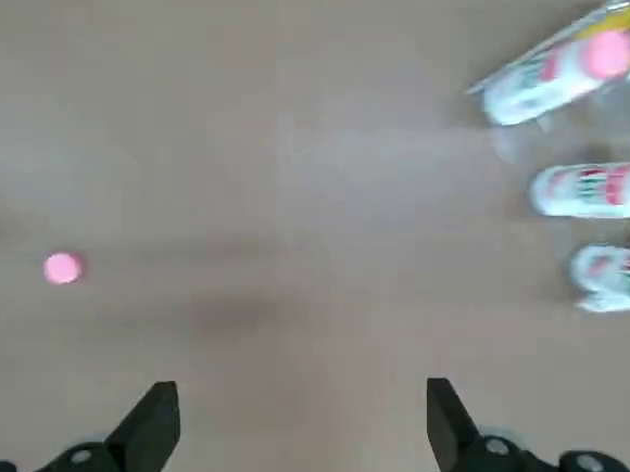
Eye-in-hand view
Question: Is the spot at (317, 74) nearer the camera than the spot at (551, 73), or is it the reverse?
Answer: spot at (551, 73)

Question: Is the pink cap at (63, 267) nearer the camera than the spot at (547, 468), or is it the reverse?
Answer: spot at (547, 468)

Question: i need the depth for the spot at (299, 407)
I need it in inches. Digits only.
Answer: 23.3

